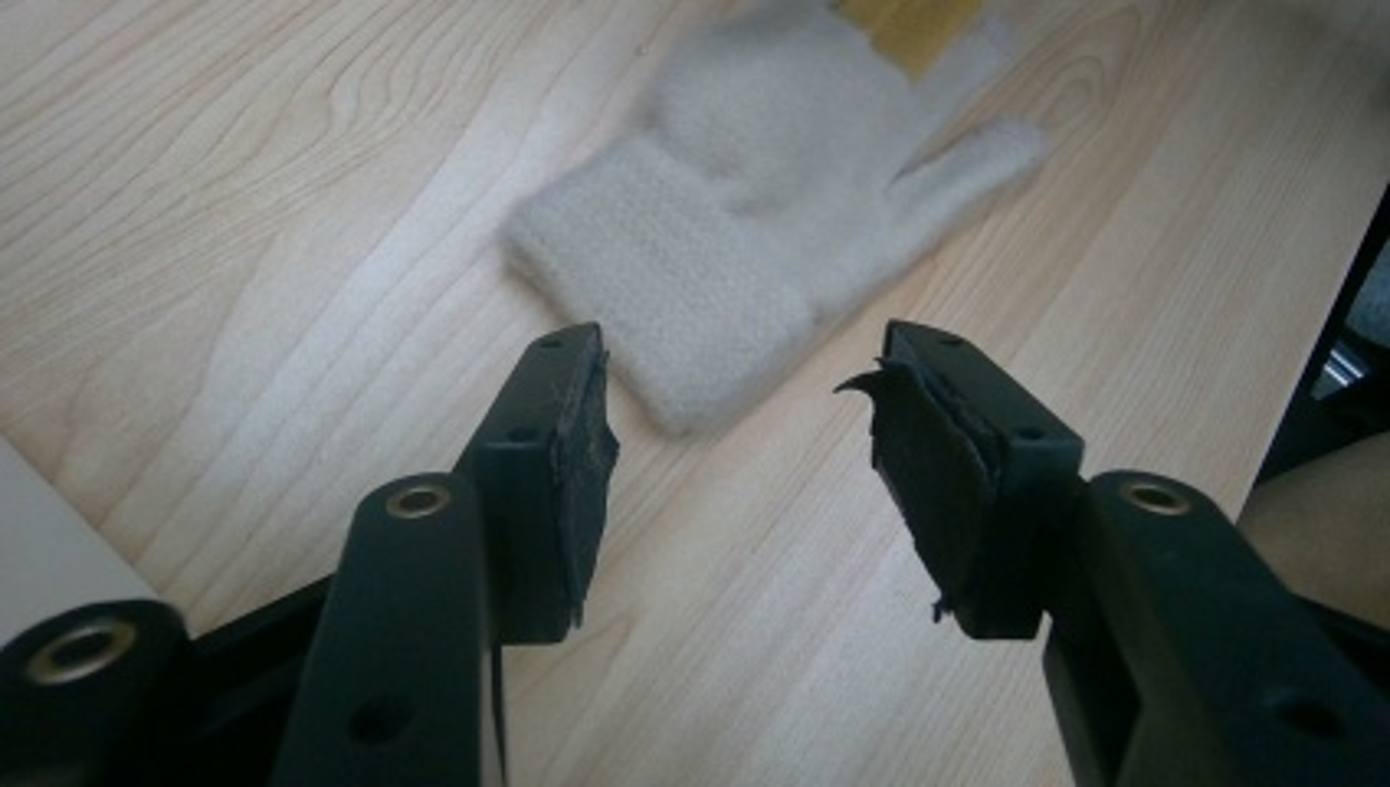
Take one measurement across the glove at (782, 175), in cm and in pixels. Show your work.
True span ≈ 8.8 cm
Opposite edges: (675, 47), (877, 289)
Span in pixels = √((877 − 675)² + (289 − 47)²) = 315 px
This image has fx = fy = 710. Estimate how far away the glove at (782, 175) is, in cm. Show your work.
Distance = focal length × true span ÷ span in pixels = 710 × 8.8 ÷ 315 = 19.8 cm
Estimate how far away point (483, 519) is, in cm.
7.9
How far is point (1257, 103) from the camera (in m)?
0.274
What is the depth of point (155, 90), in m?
0.191
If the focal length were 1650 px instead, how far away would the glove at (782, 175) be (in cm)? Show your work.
Distance = focal length × true span ÷ span in pixels = 1650 × 8.8 ÷ 315 = 46.1 cm
